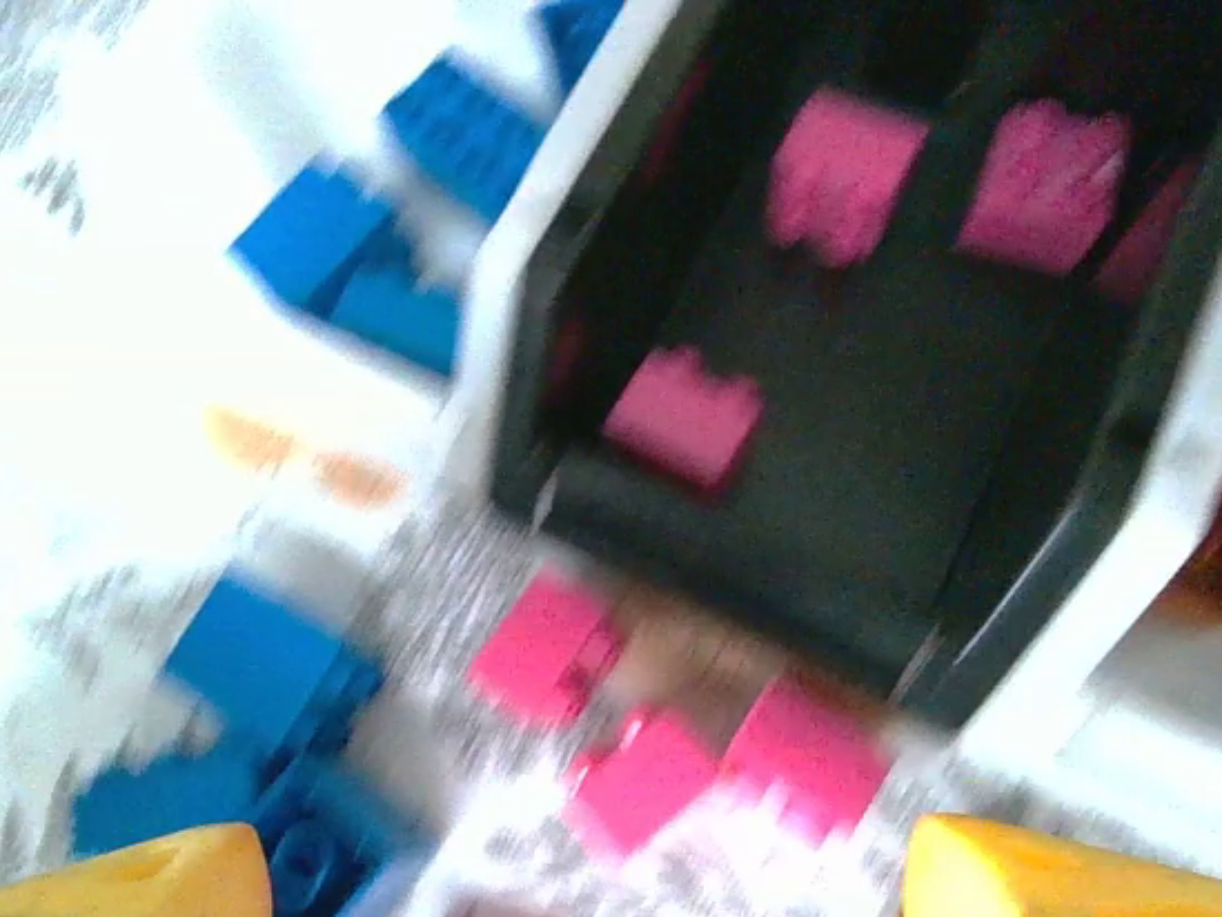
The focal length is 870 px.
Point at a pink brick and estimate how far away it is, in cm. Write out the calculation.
Position in the image: (686, 417)
Opposite edges: (630, 382), (745, 446)
Span in the image = √((745 − 630)² + (446 − 382)²) = 132 px
True span ≈ 3.2 cm
Distance from the camera = focal length × true span / span in the image = 870 × 3.2 / 132 = 21.1 cm
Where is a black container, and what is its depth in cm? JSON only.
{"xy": [942, 468], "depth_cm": 23.0}
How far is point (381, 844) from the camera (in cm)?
18.9
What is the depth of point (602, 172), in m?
0.180
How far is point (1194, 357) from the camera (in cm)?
15.4
